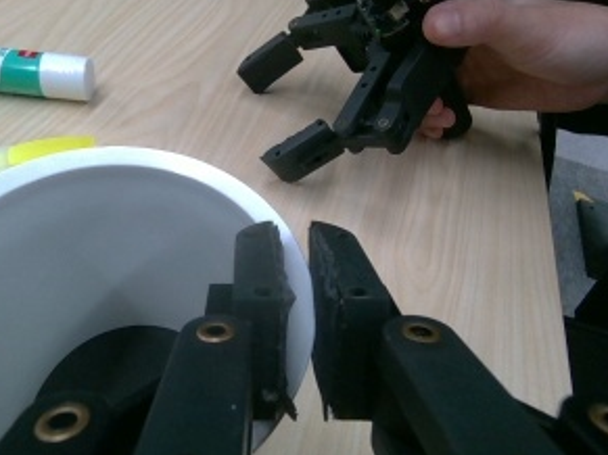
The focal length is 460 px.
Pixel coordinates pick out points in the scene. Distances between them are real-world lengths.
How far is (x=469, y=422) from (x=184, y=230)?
105mm

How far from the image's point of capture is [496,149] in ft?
1.093

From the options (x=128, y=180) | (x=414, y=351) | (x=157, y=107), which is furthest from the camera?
(x=157, y=107)

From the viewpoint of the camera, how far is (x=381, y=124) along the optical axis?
0.715ft

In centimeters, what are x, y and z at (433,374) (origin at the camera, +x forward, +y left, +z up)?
(6.4, -1.7, -2.0)

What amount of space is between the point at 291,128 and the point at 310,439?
0.625ft

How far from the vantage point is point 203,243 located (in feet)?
0.463

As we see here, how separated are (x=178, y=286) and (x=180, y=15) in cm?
28.3

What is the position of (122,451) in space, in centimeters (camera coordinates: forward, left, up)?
(5.8, 2.5, -3.1)

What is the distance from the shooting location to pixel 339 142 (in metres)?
0.238

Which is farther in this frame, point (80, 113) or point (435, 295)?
point (80, 113)

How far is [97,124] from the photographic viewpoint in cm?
25.8

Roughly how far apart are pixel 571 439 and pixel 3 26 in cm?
38.5

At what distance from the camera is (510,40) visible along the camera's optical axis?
9.08 inches

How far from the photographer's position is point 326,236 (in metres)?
0.099

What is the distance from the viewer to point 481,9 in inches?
8.57

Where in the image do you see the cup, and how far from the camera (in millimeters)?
(47, 295), 134 millimeters
